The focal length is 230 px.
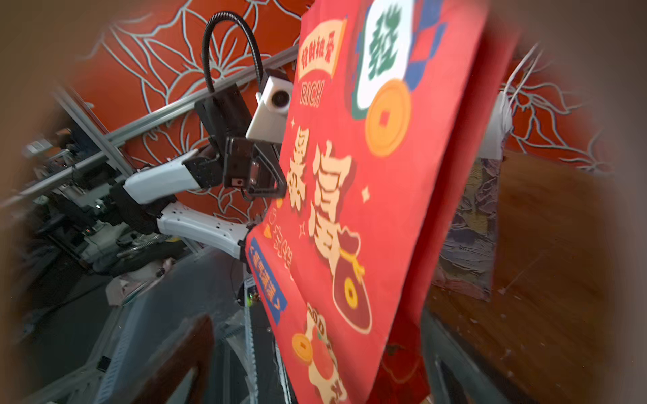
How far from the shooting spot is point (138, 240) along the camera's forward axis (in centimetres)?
94.3

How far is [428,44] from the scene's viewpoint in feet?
0.27

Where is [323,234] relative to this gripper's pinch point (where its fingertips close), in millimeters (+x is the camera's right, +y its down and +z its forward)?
(4, -25, 68)

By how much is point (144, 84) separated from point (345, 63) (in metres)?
0.69

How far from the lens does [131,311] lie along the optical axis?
0.70 m

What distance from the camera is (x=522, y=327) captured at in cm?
35.0

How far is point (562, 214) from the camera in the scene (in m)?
0.46

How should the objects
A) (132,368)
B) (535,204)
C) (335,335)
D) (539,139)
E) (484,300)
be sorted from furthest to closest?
1. (539,139)
2. (132,368)
3. (535,204)
4. (484,300)
5. (335,335)

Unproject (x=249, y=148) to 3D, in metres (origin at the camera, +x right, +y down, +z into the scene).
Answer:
(-0.092, -0.062, 0.310)

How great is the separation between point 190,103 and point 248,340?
0.60m

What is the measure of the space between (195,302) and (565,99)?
1.05 meters

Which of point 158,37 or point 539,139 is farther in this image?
point 539,139

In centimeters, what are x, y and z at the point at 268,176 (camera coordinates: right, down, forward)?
(-6.2, -2.5, 28.8)

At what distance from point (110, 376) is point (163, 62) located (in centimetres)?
74.7

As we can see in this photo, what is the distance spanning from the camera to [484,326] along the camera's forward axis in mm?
368

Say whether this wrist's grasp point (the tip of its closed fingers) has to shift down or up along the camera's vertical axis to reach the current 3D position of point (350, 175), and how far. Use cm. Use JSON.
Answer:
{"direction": "up", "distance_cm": 6.2}

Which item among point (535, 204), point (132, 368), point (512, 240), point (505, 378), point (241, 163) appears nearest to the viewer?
point (505, 378)

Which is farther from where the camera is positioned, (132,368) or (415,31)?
(132,368)

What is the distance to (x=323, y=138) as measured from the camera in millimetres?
166

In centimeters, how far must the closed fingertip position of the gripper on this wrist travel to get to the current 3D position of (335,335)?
6.3

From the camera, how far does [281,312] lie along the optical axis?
0.22 metres

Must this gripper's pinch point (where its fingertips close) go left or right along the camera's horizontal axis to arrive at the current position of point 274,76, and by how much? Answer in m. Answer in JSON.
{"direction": "left", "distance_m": 0.050}

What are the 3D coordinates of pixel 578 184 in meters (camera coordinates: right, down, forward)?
(0.579, -0.026, 0.500)

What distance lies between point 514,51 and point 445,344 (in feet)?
0.29

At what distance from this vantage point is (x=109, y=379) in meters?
0.54

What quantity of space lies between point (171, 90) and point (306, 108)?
2.015 feet

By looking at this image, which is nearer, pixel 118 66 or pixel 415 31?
pixel 415 31
